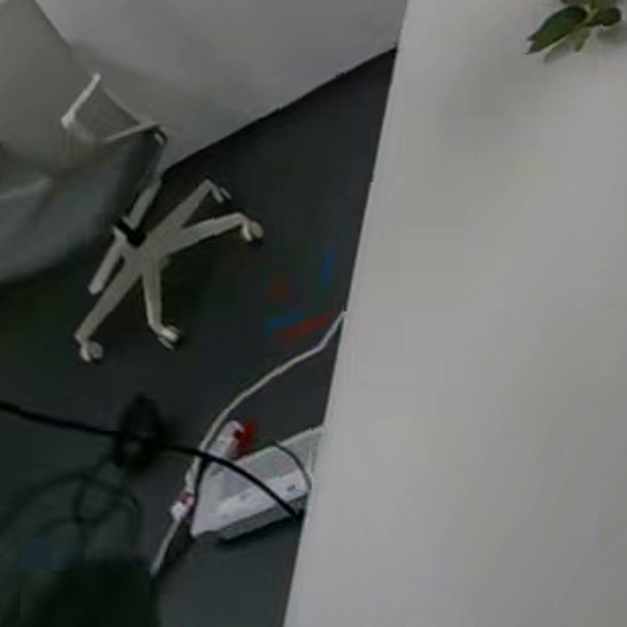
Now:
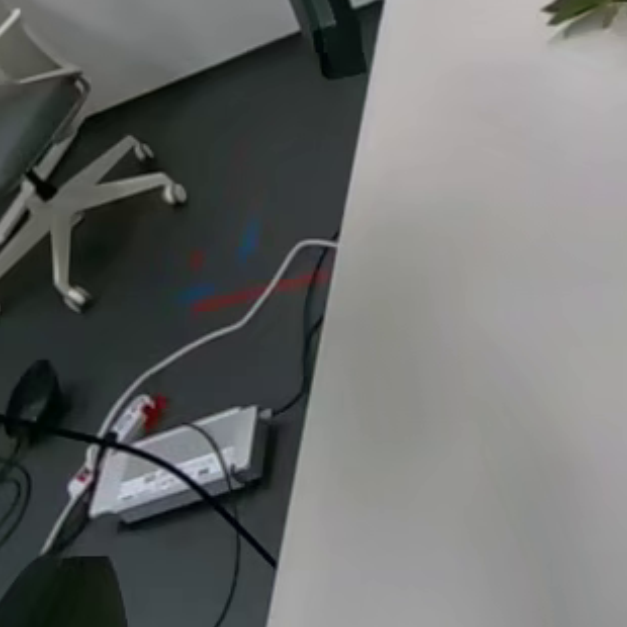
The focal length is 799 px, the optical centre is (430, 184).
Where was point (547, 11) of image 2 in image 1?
[530, 40]
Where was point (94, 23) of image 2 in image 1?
[168, 78]
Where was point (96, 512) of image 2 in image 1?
[197, 532]
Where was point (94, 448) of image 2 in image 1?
[192, 472]
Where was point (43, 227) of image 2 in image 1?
[135, 272]
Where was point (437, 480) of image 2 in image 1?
[425, 445]
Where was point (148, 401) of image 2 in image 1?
[238, 426]
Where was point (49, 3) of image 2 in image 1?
[127, 63]
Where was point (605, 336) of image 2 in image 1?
[560, 317]
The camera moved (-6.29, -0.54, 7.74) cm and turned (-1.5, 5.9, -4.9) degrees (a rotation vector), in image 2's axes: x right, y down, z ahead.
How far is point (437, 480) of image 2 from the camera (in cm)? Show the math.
Same point in image 1: (425, 445)
Lens distortion: small
With the camera's turn undone = (425, 445) rotated by (1.5, -5.9, 4.9) degrees = (321, 419)
Shift in x = 321 - 437 = -116 px
Pixels from centre = 321 - 430 = -109 px
Depth = (focal length * move right - pixels from centre * move ahead) / shift = (799 * (-6.29) - (-109) * 7.74) / (-116) = (-5025.71 - (-843.66)) / (-116) = -4182.05 / (-116) = 36.1 cm
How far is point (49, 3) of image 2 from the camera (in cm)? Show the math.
Same point in image 1: (127, 63)
Lens distortion: small
With the camera's turn undone = (127, 63) rotated by (1.5, -5.9, 4.9) degrees = (40, 5)
Shift in x = 40 - 49 = -9 px, too small to triangulate
Estimated depth ~ 283.4 cm
